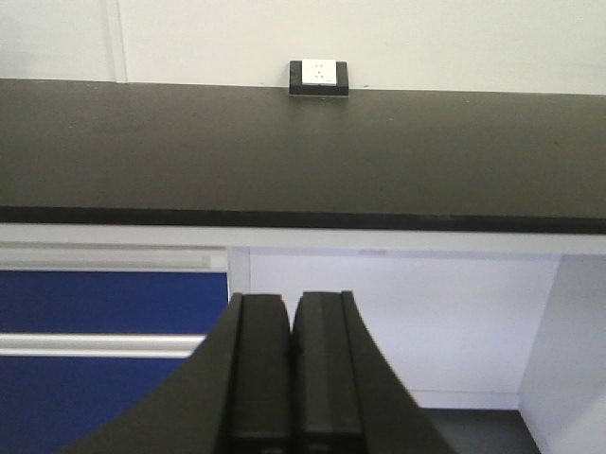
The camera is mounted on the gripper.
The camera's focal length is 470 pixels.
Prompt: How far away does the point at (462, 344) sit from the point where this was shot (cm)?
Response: 115.4 centimeters

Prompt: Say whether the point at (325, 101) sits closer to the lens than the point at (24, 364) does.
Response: no

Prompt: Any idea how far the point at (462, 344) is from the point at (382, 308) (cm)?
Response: 23.2 centimeters

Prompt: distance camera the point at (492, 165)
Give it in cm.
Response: 72.8 centimeters

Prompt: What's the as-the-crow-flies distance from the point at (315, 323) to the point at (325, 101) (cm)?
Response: 102.8 centimeters

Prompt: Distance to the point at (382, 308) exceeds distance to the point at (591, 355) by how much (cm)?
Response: 18.6 centimeters

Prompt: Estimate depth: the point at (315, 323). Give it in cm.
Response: 10.6 centimeters

